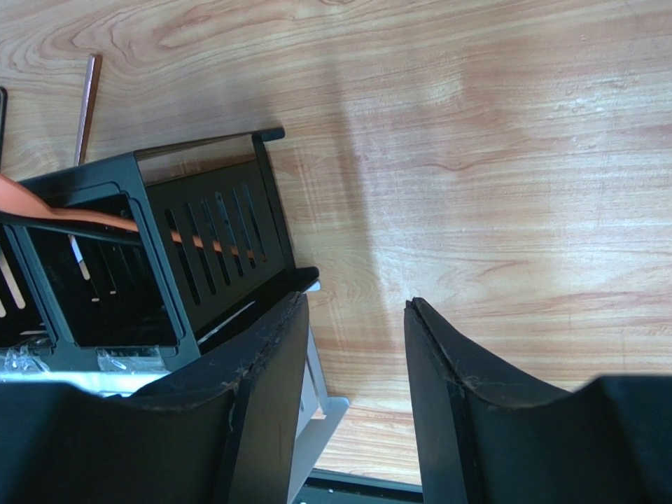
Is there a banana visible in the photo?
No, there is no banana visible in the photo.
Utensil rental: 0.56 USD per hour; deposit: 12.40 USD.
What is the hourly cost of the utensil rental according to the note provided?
The utensil rental costs 0.56 USD per hour.
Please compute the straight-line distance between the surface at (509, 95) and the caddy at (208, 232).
18.2 cm
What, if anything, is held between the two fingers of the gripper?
Nothing is held between the two fingers of the gripper.
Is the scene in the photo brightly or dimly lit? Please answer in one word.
Brightly
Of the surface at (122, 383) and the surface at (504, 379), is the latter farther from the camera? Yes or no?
no
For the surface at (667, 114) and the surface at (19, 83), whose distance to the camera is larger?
the surface at (19, 83)
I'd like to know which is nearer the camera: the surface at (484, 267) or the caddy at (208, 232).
the caddy at (208, 232)
